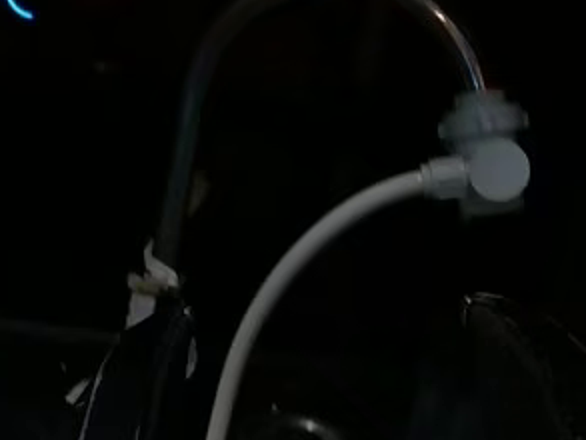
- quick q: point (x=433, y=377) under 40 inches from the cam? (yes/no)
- yes
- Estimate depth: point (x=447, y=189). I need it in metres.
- roughly 0.381 metres
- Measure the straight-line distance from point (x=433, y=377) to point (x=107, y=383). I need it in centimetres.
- roughly 45.5 centimetres
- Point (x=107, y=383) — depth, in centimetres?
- roughly 8.5 centimetres
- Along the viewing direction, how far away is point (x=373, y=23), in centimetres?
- roughly 49.6 centimetres
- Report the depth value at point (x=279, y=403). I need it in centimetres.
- roughly 55.0 centimetres
